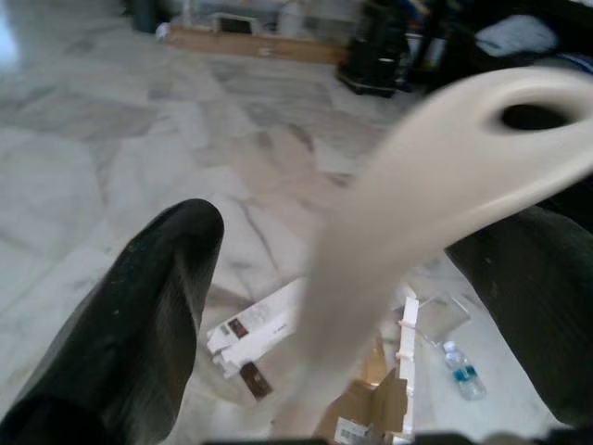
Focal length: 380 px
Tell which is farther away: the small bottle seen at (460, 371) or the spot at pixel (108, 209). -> The spot at pixel (108, 209)
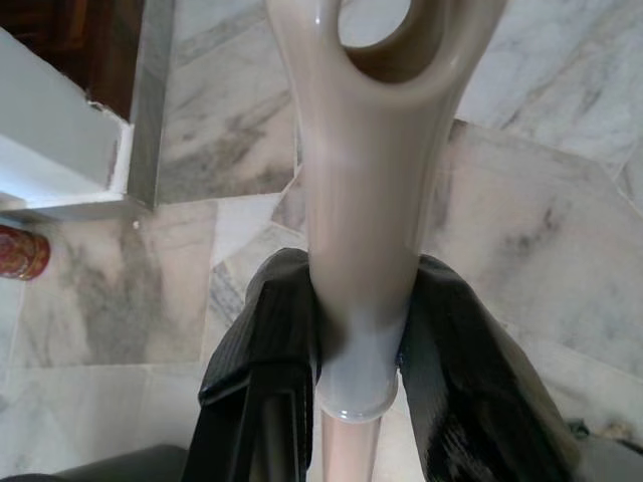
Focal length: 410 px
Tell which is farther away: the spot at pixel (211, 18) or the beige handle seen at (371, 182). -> The spot at pixel (211, 18)
